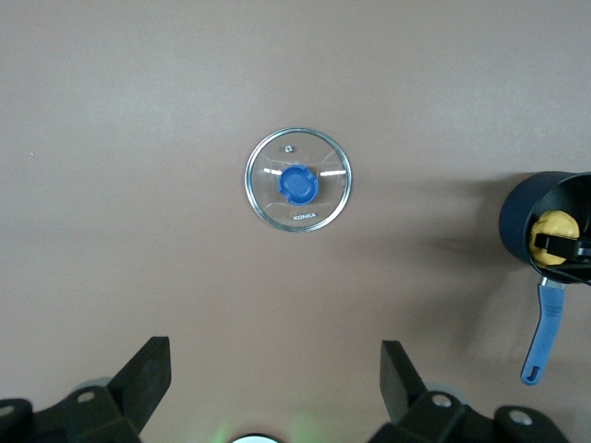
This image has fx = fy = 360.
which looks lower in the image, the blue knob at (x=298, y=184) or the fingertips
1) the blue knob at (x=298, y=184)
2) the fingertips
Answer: 2
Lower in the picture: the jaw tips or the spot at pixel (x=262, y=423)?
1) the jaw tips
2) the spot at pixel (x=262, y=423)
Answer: 2
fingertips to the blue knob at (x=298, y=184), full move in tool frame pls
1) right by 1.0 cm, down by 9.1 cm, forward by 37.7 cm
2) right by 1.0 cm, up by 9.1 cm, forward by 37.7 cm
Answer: 2
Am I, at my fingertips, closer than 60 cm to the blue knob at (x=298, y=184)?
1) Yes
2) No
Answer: 1
